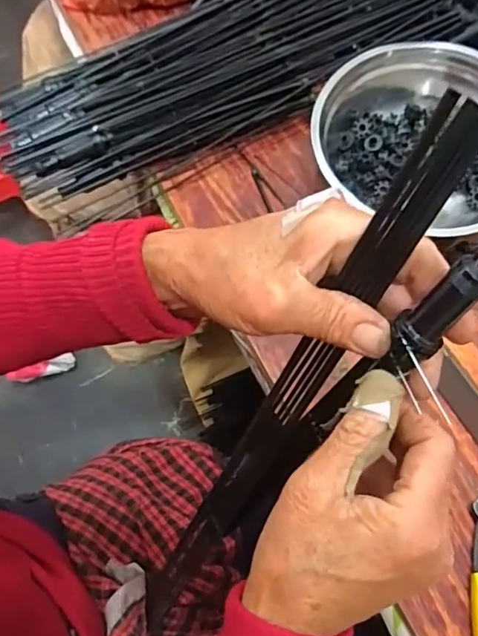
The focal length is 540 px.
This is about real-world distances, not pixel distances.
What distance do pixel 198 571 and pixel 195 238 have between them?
15.07 inches

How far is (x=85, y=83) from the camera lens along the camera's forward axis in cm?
63.8

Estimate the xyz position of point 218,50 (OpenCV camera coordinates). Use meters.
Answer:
(-0.015, -0.280, 0.658)

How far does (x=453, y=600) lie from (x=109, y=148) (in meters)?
0.517

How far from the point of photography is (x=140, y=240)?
287 millimetres

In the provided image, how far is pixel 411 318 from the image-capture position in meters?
0.242

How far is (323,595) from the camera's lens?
20.7cm

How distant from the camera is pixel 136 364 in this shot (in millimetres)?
1323

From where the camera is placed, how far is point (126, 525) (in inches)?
21.43

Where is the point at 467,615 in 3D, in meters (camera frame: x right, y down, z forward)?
(0.177, 0.230, 0.365)

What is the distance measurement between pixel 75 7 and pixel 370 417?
2.276 ft

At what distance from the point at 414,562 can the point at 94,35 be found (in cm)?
71.5

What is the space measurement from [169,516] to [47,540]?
11.8 cm

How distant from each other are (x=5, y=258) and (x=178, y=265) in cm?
11.3

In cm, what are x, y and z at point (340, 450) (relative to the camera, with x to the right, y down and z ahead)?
(4.6, 6.1, 22.9)

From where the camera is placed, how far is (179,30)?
686 mm

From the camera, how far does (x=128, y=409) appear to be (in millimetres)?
1279

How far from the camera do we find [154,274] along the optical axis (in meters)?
0.287
